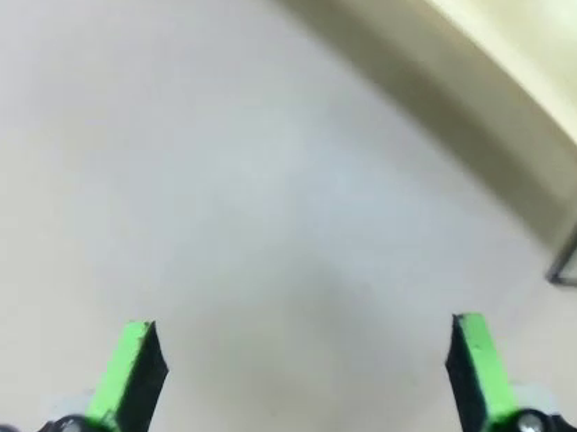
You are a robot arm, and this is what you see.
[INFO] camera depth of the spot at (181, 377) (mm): 351
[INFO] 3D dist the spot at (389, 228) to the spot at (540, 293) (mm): 138
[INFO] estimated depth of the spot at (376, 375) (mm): 357
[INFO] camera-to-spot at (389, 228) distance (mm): 361
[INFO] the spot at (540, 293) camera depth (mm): 365
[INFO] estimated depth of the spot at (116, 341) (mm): 349
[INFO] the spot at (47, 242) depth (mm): 349
